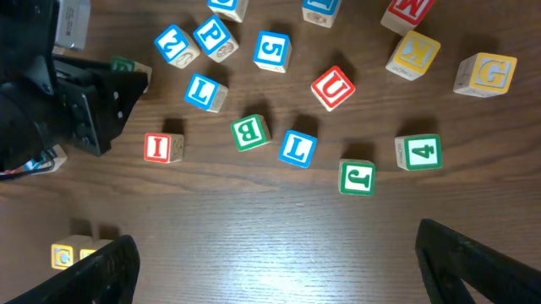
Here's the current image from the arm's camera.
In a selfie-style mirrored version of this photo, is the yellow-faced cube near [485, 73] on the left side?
yes

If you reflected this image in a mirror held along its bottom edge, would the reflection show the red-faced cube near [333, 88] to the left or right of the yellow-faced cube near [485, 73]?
left

